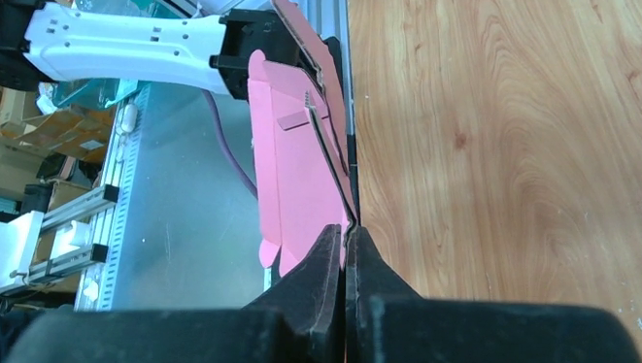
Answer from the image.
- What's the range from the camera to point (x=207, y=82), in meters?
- 0.409 m
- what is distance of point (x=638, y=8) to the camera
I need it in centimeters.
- 32.1 cm
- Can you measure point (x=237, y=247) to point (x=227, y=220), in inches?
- 1.8 in
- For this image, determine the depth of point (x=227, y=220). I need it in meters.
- 0.556 m
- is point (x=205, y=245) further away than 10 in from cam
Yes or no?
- yes
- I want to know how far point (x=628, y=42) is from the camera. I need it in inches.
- 12.5 in
